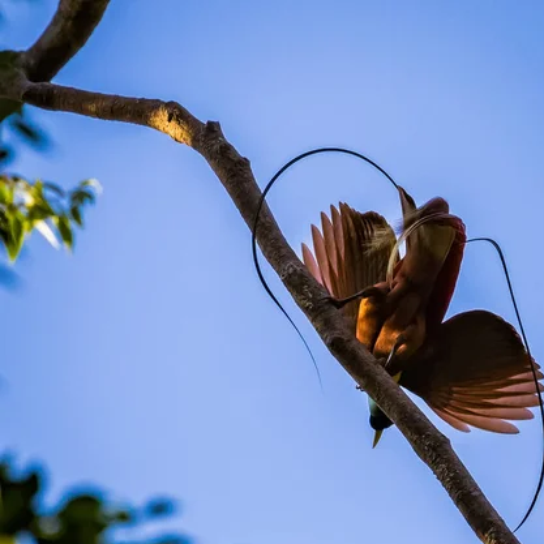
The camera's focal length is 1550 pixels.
I want to know how far the bird of paradise at (416, 313) is from the camera.
A. 2.80 metres B. 0.63 metres C. 1.03 metres D. 1.70 metres
-> D.
